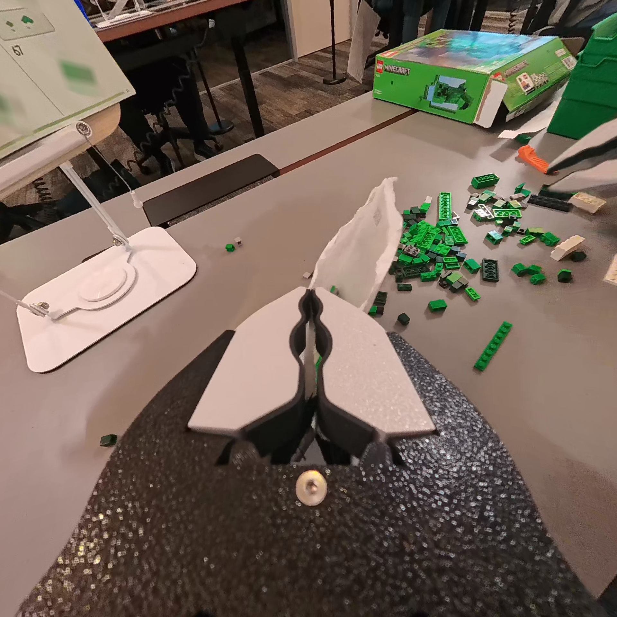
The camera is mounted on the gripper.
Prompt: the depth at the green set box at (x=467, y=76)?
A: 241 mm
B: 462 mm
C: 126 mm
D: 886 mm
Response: B

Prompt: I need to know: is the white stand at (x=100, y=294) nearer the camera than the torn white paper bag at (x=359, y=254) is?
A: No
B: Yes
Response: A

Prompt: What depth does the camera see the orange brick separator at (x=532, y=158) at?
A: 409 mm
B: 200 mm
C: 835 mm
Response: A

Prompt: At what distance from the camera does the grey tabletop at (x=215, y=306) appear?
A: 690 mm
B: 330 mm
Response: B

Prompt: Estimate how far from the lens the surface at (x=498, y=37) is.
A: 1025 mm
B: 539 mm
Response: B

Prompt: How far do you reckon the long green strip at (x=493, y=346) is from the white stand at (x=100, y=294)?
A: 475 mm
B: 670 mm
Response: A

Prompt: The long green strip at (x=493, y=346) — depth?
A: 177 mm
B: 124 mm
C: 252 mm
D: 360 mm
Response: C

